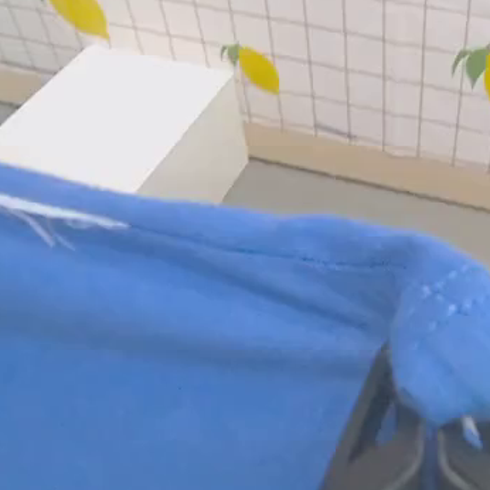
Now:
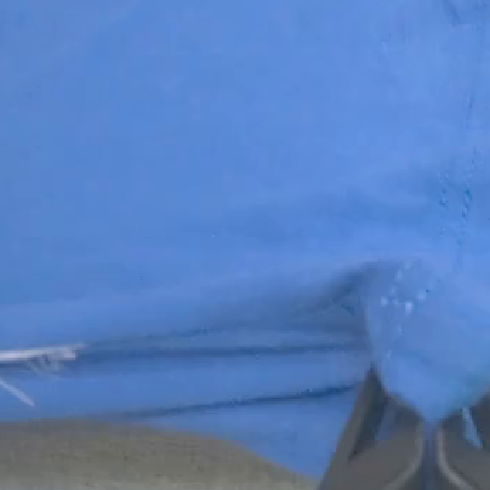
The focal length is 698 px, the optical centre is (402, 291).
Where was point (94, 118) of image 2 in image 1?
out of view
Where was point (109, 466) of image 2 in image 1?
out of view
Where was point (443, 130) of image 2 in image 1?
out of view
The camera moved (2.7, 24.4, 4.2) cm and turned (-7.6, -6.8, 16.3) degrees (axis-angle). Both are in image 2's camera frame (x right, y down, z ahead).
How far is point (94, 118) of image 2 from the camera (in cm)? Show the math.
Same point in image 1: out of view, so can't triangulate
Estimated depth ≈ 20.3 cm
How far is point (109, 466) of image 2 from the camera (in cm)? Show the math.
Same point in image 1: out of view, so can't triangulate
Estimated depth ≈ 16.7 cm
